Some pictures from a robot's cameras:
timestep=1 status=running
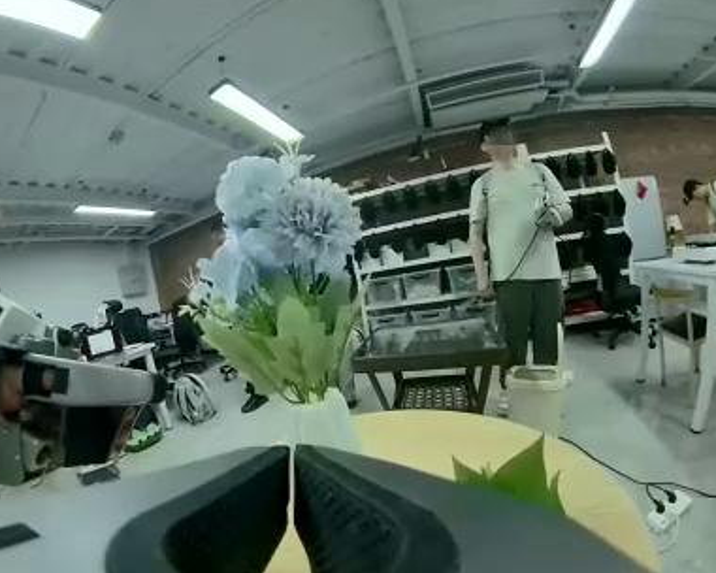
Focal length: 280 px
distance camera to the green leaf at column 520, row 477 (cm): 22
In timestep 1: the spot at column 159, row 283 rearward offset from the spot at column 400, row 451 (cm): 431
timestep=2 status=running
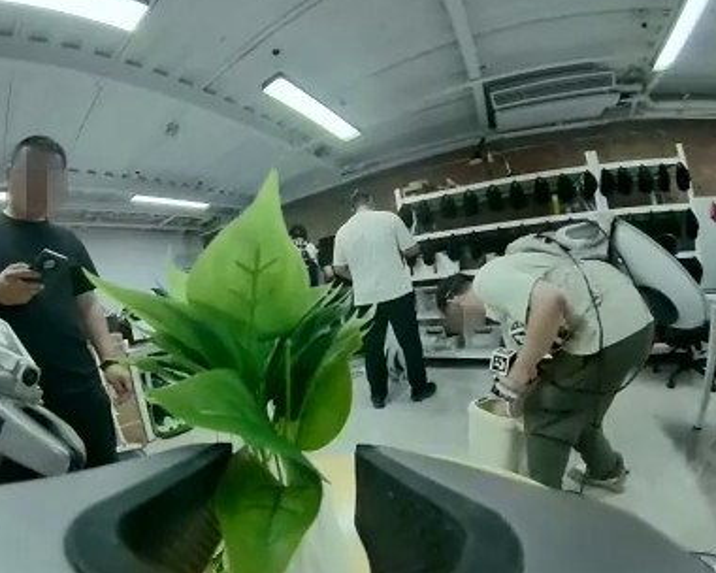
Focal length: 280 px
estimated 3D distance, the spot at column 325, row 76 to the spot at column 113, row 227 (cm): 436
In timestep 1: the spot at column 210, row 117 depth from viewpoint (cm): 248
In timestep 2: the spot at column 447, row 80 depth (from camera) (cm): 255
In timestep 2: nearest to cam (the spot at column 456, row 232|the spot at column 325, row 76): spot at column 325, row 76
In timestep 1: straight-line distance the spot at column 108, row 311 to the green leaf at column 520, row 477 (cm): 390
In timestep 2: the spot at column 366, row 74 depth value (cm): 235
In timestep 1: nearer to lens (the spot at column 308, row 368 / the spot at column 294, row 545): spot at column 308, row 368
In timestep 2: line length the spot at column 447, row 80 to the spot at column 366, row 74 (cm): 83
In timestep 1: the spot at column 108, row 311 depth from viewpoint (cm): 258
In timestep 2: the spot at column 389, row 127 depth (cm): 338
